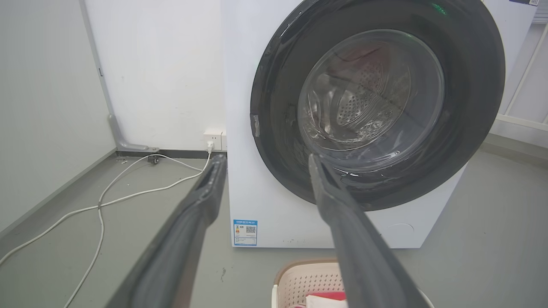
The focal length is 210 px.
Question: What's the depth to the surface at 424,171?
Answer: 466 millimeters

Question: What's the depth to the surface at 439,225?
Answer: 782 millimeters

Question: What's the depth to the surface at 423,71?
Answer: 406 millimeters

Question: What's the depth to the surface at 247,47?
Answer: 377 millimeters

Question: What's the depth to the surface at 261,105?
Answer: 407 millimeters

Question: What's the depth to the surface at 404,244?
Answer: 661 millimeters

